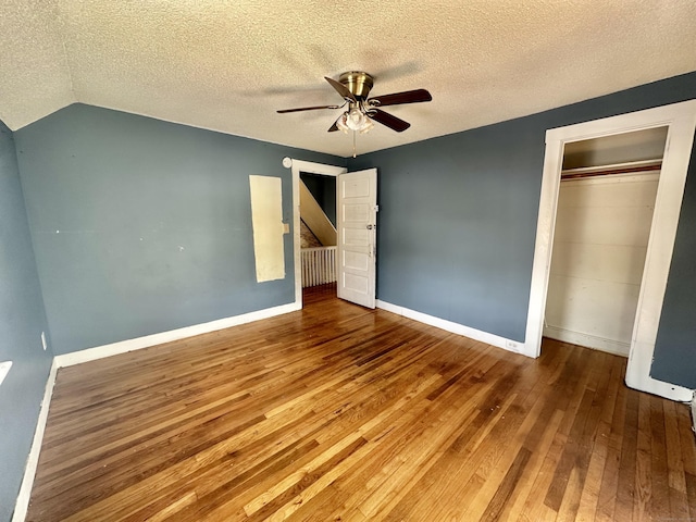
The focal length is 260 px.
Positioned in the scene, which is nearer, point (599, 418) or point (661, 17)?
point (661, 17)

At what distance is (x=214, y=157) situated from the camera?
3.15 m

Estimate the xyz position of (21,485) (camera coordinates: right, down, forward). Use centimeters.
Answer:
(-159, 109, 128)

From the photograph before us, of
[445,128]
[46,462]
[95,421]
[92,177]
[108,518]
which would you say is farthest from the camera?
[445,128]

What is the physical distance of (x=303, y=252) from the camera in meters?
5.66

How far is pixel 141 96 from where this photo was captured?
7.31 ft

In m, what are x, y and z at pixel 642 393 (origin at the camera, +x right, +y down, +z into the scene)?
(2.41, 1.08, 2.15)

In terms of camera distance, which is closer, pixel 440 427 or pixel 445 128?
pixel 440 427

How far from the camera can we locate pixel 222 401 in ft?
6.73

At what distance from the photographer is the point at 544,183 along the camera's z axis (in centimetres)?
252

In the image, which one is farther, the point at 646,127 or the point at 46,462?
the point at 646,127

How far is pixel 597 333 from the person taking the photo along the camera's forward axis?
2.92 metres

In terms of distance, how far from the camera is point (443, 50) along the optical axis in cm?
161

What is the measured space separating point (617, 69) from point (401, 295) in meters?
3.01

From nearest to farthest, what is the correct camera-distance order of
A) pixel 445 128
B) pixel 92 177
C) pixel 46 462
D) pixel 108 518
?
pixel 108 518
pixel 46 462
pixel 92 177
pixel 445 128

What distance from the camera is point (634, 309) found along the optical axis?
269cm

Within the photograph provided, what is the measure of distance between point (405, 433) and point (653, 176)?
3.29 metres

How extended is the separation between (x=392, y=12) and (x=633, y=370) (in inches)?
125

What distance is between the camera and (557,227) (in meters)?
3.13

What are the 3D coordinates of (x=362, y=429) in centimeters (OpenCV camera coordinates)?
(10, 114, 179)

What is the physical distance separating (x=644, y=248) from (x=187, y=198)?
4837 millimetres

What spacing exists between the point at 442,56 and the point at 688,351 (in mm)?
2830

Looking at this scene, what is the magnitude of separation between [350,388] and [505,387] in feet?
4.32
